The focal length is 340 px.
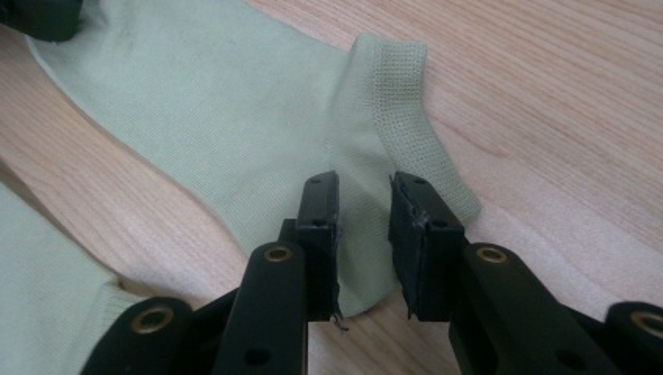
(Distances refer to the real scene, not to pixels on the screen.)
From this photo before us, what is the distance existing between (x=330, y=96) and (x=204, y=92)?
5.0 cm

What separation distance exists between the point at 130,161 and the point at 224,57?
0.178 feet

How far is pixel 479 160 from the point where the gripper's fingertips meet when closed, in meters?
0.047

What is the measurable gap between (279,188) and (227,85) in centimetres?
4.9

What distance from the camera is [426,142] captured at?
3.99 inches

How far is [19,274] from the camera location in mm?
119

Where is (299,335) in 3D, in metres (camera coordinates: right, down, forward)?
(-0.005, 0.023, 0.052)

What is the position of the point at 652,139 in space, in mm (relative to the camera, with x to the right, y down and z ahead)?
(109, -16, 114)

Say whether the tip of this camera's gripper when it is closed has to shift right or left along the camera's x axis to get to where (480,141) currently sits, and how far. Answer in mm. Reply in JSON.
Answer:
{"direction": "right", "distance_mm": 44}

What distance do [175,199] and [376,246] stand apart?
0.249ft

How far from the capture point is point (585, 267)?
10.4 cm

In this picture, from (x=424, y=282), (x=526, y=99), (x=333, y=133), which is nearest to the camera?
(x=424, y=282)

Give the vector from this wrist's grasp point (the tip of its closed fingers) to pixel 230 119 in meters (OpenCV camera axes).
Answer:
(-0.042, -0.031, 0.001)

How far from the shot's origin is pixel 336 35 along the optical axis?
13.8cm

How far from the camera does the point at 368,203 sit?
97 millimetres

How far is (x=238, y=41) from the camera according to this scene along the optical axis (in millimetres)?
134

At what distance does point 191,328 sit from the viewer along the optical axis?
0.058 m

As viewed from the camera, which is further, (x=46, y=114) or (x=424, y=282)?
(x=46, y=114)

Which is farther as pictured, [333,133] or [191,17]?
[191,17]

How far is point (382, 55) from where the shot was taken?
3.98 inches

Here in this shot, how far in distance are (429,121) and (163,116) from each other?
0.099m

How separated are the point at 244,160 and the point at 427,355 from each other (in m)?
0.082

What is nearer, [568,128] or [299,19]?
[568,128]

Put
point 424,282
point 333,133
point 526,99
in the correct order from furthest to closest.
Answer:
point 526,99, point 333,133, point 424,282

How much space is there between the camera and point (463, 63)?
12.9 cm

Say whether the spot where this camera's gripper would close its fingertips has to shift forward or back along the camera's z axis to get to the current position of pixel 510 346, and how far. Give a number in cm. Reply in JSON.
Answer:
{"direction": "back", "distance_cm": 6.3}

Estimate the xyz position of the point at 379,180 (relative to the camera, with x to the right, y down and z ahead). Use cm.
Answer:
(1.4, -0.2, 9.9)
